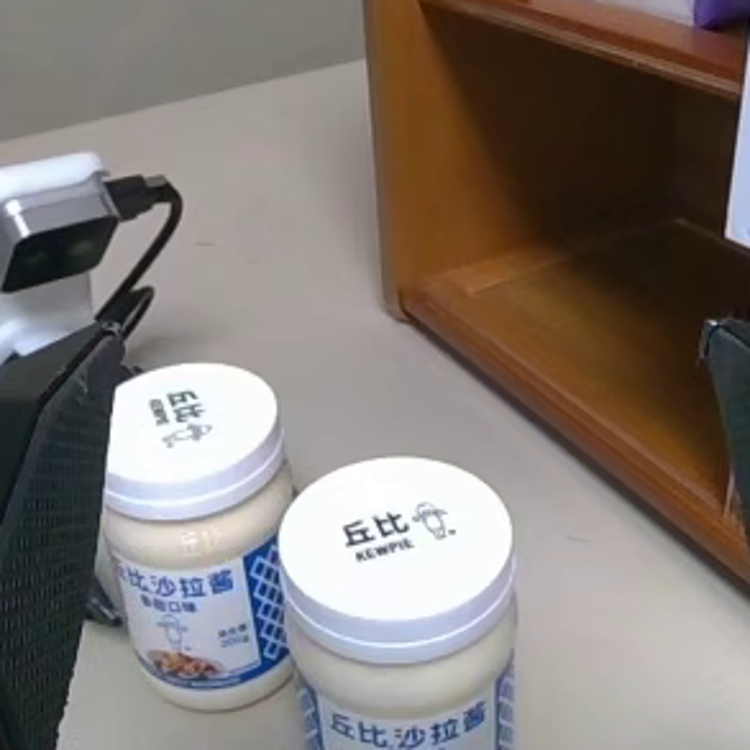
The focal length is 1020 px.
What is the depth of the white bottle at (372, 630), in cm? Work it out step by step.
Physical span ≈ 5.2 cm
Edges: (287, 630), (513, 630)
Apparent span = 513 − 287 = 226 px
Distance from the camera = focal length × physical span ÷ apparent span = 1020 × 5.2 ÷ 226 = 23.5 cm
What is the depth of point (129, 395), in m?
0.292
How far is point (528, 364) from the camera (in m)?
0.404
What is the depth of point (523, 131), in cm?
45.9
